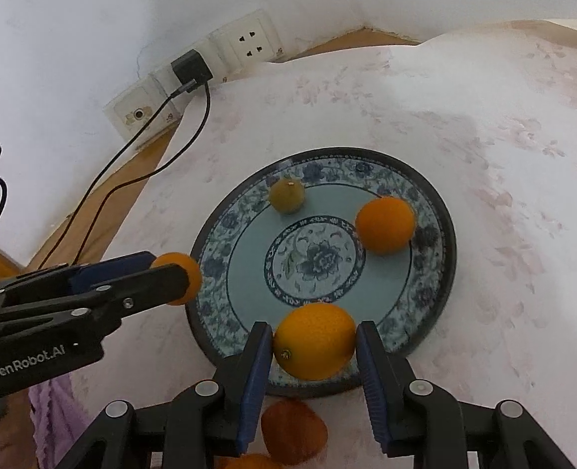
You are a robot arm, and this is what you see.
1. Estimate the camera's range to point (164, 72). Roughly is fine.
~36 centimeters
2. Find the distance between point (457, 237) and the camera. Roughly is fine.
~17 centimeters
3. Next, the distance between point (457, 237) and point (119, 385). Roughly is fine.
~27 centimeters
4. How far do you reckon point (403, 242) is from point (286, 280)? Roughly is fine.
~8 centimeters
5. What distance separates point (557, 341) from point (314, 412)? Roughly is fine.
~14 centimeters
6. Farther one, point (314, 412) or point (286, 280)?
point (286, 280)
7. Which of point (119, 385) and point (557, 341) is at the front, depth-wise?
point (557, 341)
